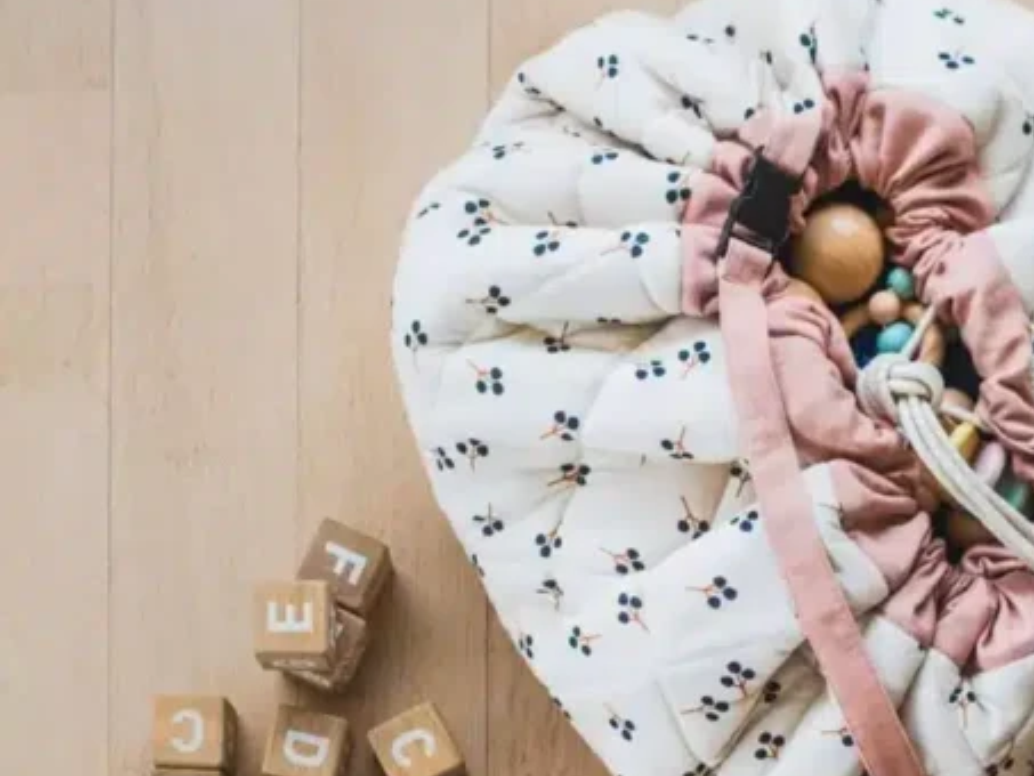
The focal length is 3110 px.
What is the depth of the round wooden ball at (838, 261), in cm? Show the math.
Endpoints: (838, 203), (838, 307)
True size ≈ 4.1 cm
Size in pixels = 307 - 203 = 104 px
Depth = focal length * true size / size in pixels = 3110 * 4.1 / 104 = 122.6 cm
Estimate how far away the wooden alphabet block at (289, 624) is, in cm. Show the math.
Endpoints: (295, 579), (295, 666)
True size ≈ 3.7 cm
Size in pixels = 666 - 579 = 87 px
Depth = focal length * true size / size in pixels = 3110 * 3.7 / 87 = 132.3 cm
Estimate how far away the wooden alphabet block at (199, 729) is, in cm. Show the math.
Endpoints: (151, 733), (237, 733)
True size ≈ 3.8 cm
Size in pixels = 237 - 151 = 86 px
Depth = focal length * true size / size in pixels = 3110 * 3.8 / 86 = 137.4 cm
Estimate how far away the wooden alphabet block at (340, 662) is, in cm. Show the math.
Endpoints: (363, 618), (310, 686)
True size ≈ 3.8 cm
Size in pixels = sqrt((363 - 310)^2 + (686 - 618)^2) = 86 px
Depth = focal length * true size / size in pixels = 3110 * 3.8 / 86 = 137.4 cm
